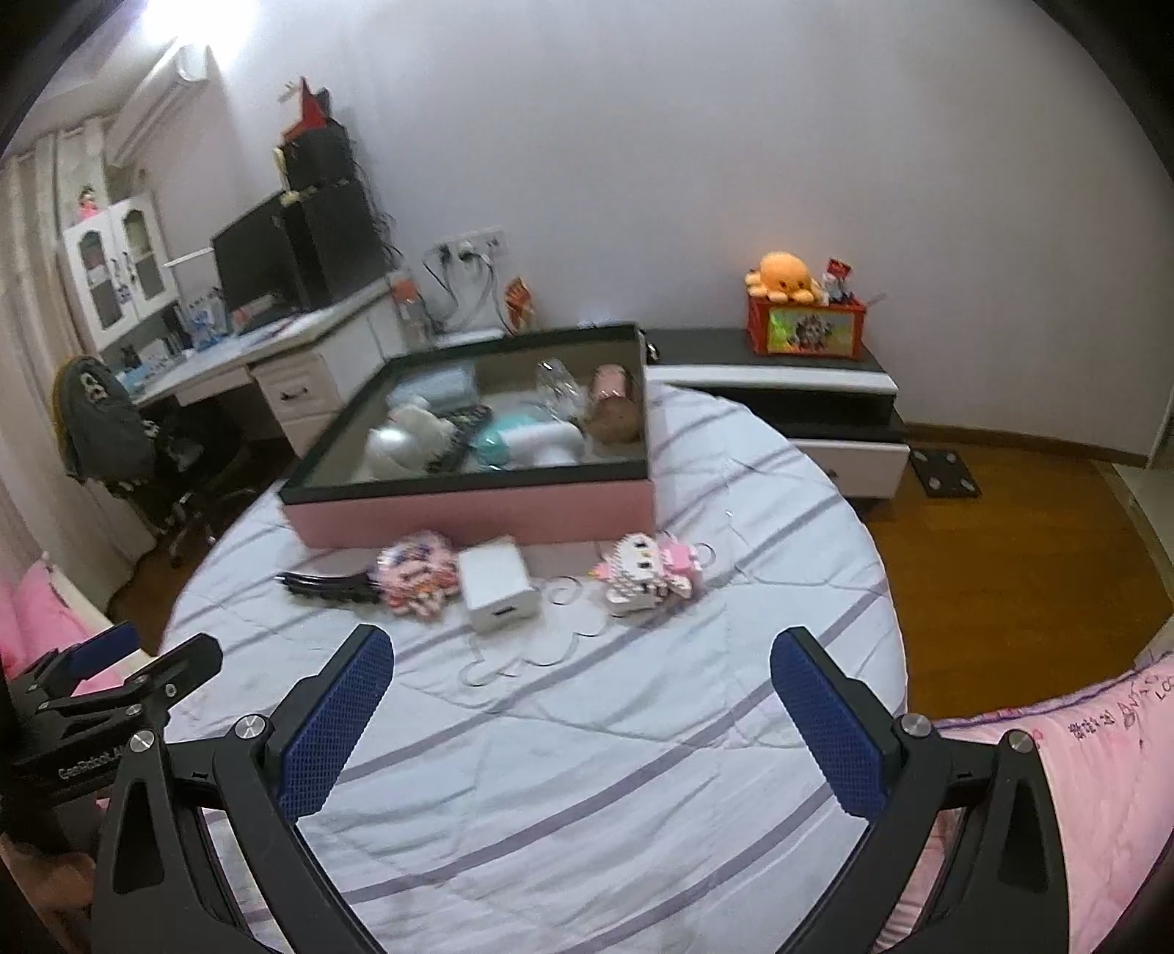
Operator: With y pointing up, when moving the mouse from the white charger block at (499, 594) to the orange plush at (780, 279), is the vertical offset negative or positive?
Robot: positive
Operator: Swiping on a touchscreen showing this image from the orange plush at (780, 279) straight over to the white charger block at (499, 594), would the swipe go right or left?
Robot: left
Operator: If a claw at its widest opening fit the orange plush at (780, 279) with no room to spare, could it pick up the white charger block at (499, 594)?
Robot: yes
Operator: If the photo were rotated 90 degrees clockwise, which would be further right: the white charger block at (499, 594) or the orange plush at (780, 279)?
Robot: the orange plush
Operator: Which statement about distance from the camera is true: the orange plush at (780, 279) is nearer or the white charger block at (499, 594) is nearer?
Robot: the white charger block is nearer
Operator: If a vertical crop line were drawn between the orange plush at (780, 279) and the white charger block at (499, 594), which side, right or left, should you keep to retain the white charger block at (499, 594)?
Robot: left
